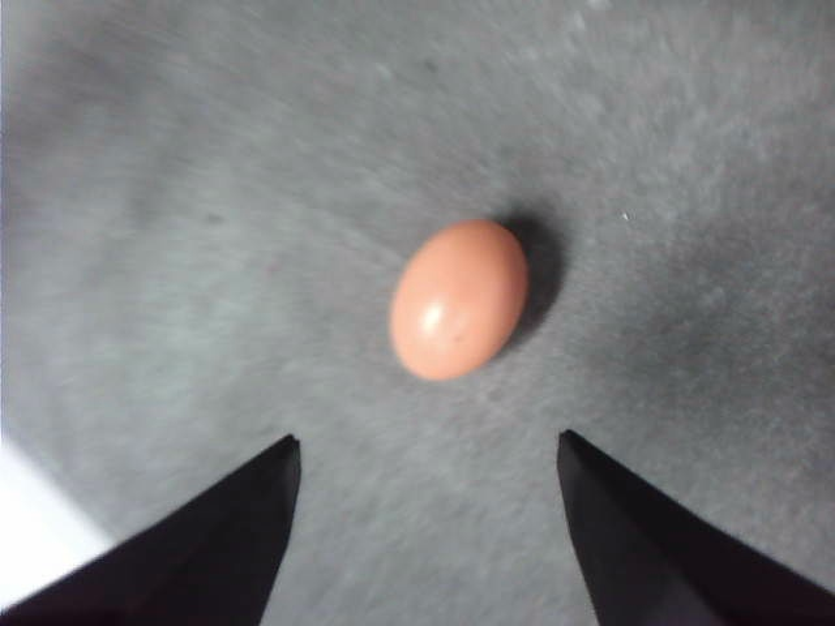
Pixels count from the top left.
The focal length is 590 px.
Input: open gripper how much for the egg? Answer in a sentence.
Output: The real-world width of the egg is close to 2.3 inches.
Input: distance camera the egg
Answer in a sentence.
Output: Measured from the camera, the egg is 7.5 inches away.
